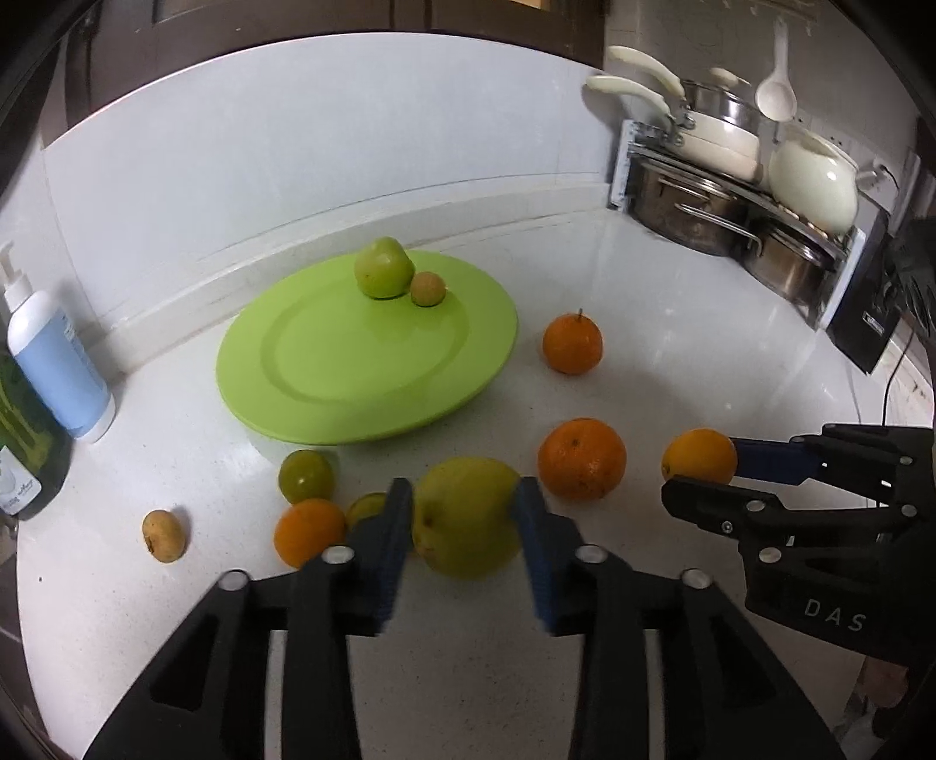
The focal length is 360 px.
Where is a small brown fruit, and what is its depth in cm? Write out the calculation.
Position in the image: (427, 289)
Edges: (410, 289), (446, 289)
Size in the image = 446 − 410 = 36 px
True size ≈ 2.8 cm
Depth = focal length × true size ÷ size in the image = 360 × 2.8 ÷ 36 = 28.0 cm
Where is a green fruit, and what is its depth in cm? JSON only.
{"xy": [385, 270], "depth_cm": 26.1}
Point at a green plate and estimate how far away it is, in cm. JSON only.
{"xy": [316, 362], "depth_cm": 23.4}
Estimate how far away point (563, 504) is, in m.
0.17
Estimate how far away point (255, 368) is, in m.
0.22
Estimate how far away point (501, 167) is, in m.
0.38
